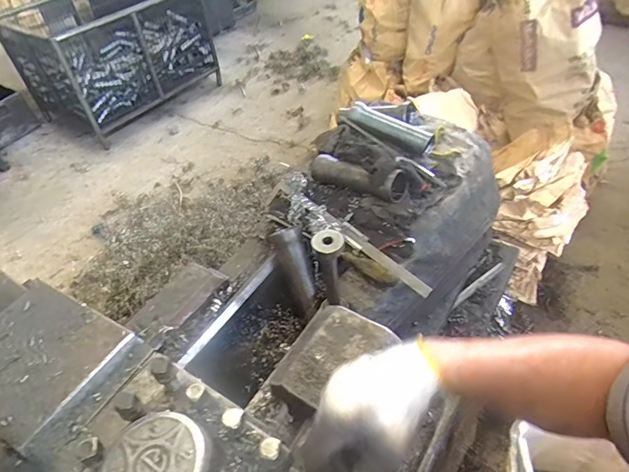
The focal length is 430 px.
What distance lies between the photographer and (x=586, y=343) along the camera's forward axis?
1.283 ft

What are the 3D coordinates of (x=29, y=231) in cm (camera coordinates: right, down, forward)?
(-144.3, -2.5, 216.3)

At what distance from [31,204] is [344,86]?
69.89 inches

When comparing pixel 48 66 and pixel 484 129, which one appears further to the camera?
pixel 48 66

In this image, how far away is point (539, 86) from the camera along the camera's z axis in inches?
61.29

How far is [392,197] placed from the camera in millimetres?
775

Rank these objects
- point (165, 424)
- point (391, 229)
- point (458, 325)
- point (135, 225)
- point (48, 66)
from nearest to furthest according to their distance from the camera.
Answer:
point (165, 424) < point (391, 229) < point (458, 325) < point (135, 225) < point (48, 66)

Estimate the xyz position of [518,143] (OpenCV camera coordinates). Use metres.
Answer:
(0.748, -0.337, 1.563)

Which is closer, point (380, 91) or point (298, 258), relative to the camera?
point (298, 258)

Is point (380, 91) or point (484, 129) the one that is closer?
point (484, 129)

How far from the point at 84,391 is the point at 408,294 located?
0.510 meters

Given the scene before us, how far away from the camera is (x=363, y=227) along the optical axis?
30.57 inches

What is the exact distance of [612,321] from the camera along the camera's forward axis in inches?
65.31

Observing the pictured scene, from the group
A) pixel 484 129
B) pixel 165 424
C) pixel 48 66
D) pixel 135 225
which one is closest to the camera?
pixel 165 424

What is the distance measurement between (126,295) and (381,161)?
4.344 ft

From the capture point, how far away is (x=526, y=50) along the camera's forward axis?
1496 mm

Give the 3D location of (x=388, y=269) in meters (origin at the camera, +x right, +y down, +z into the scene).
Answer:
(0.124, 0.056, 0.713)

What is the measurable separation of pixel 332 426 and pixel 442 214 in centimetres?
57.1

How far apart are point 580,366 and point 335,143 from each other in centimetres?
65.6

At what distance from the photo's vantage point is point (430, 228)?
80.3 centimetres

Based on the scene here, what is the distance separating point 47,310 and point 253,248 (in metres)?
0.351

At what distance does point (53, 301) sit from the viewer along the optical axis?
0.662 m

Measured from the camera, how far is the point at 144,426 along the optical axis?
0.357 m
